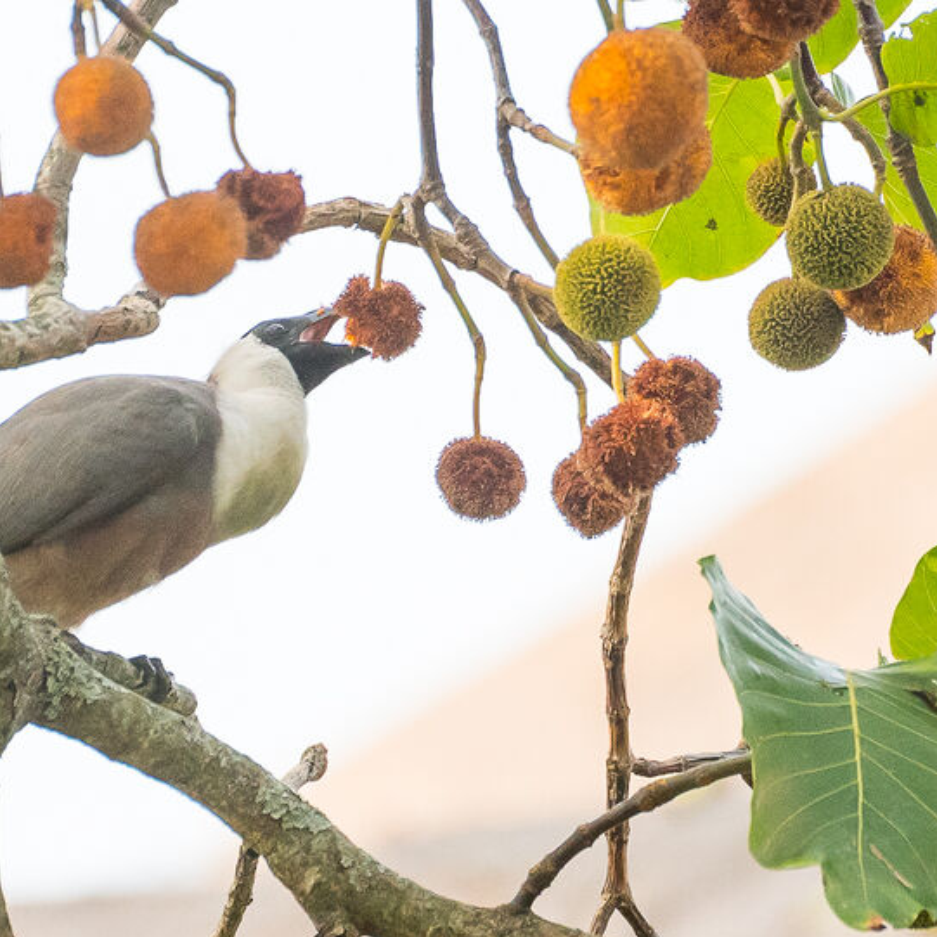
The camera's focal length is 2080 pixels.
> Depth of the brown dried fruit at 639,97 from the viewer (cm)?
76.8 cm
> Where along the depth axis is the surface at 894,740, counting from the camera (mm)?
770 mm
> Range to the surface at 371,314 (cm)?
101.3 cm
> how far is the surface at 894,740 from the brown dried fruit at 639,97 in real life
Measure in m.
0.256 m
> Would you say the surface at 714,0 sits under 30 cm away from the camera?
nope
